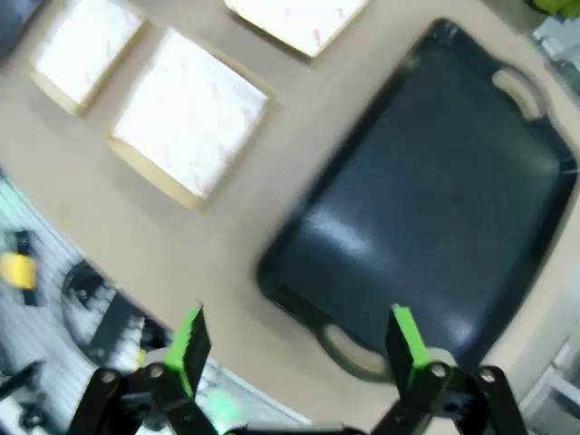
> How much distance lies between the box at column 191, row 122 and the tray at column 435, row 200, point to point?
About 0.280m, straight-line.
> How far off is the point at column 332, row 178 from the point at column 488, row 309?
About 0.250m, straight-line.
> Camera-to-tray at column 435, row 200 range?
That's 0.337m.
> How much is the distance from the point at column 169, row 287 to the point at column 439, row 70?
I get 0.403m.
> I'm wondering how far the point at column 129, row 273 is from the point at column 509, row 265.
That's roughly 0.458m.
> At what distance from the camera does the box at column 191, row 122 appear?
It's about 0.336m away.
